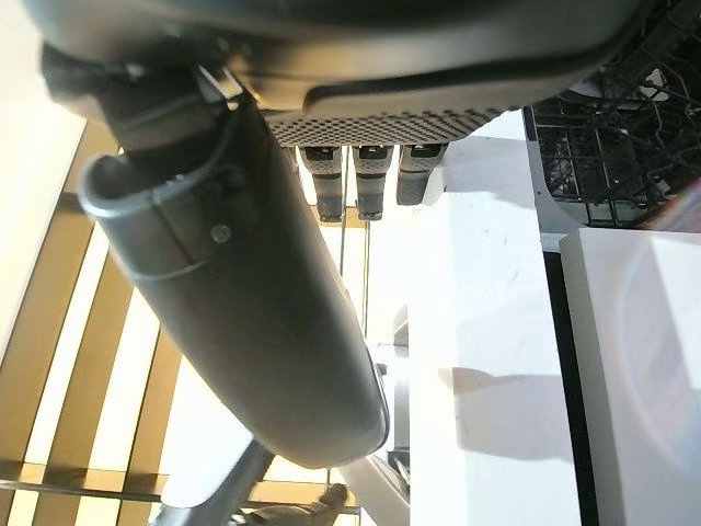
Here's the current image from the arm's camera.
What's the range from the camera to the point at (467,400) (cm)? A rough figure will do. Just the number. 10
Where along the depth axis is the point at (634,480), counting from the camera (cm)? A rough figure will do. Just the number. 14
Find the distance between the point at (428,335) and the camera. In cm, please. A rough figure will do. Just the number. 13
